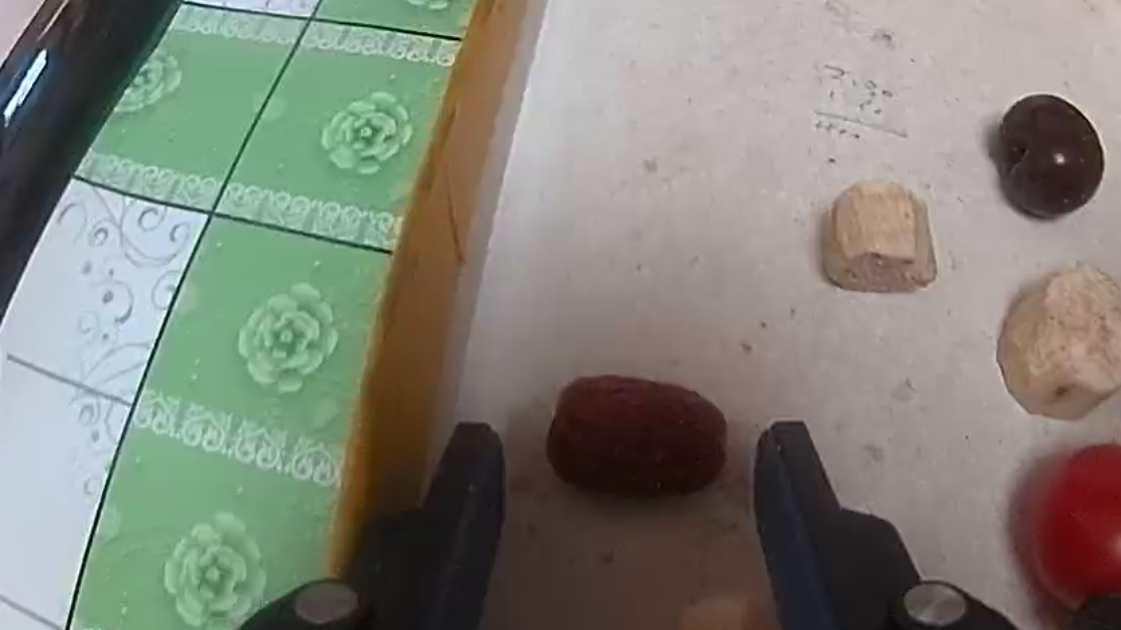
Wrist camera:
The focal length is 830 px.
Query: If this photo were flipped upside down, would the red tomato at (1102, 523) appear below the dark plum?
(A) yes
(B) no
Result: B
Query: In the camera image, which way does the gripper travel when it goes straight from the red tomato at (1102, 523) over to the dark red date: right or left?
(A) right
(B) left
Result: B
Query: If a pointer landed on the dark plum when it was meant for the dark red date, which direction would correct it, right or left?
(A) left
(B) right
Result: A
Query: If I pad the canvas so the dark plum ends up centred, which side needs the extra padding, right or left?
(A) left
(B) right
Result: B
